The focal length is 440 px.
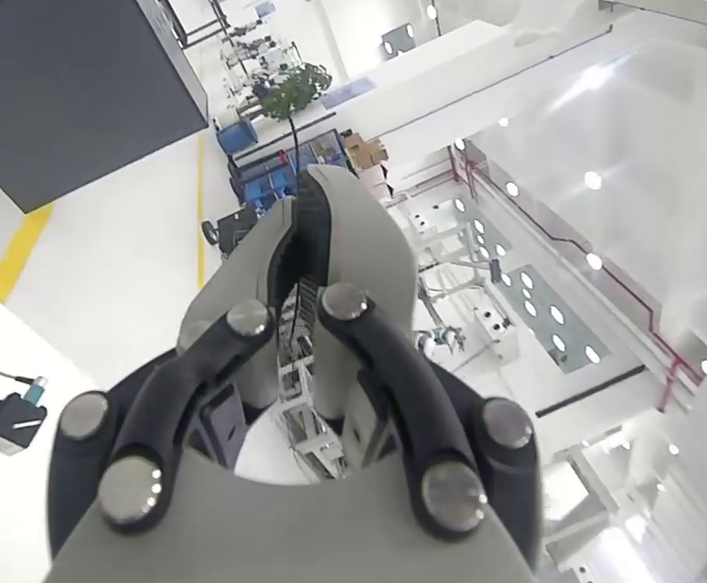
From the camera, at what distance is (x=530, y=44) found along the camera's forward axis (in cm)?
437.2

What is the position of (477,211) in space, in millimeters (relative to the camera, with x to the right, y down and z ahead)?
(1888, -1231, 6873)

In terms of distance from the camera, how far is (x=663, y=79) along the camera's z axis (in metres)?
3.79

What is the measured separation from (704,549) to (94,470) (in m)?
6.93

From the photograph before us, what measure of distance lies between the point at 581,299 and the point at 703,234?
1990mm

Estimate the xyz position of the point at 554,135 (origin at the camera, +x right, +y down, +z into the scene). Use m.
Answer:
(2.425, -1.861, 5.363)

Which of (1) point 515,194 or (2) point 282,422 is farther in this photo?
(1) point 515,194

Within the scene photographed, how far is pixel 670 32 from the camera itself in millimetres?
3450

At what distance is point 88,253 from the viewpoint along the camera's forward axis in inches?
86.10

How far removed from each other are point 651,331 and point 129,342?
559.3cm

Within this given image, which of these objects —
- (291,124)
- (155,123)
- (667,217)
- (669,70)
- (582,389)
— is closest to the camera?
(155,123)

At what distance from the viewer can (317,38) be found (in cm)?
609.3

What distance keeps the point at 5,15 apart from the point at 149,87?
1.869 ft

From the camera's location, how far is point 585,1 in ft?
11.56

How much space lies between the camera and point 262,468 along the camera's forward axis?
3518mm

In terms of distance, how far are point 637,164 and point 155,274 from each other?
4603mm

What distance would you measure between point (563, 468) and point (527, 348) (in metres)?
1.45

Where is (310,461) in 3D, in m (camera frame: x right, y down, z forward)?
(-0.417, 1.623, 4.658)

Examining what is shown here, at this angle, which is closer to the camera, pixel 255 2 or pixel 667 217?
pixel 667 217

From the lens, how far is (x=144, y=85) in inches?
59.51

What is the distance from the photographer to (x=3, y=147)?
1485 mm

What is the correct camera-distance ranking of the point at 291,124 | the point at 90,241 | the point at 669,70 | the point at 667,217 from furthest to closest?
the point at 291,124 → the point at 667,217 → the point at 669,70 → the point at 90,241

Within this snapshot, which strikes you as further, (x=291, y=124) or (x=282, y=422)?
(x=291, y=124)
